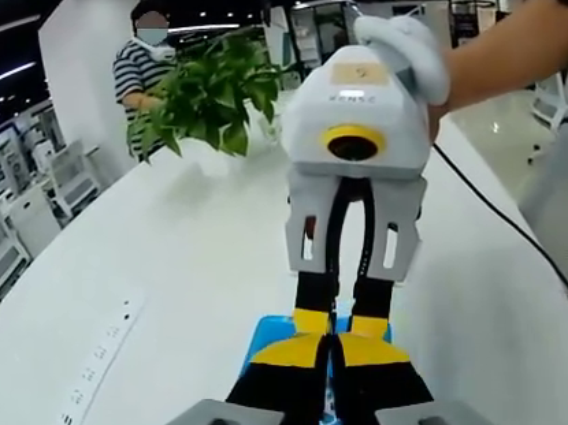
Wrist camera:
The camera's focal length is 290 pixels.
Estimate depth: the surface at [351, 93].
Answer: About 108 mm.
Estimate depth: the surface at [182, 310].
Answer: About 370 mm.
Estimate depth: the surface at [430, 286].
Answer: About 299 mm.
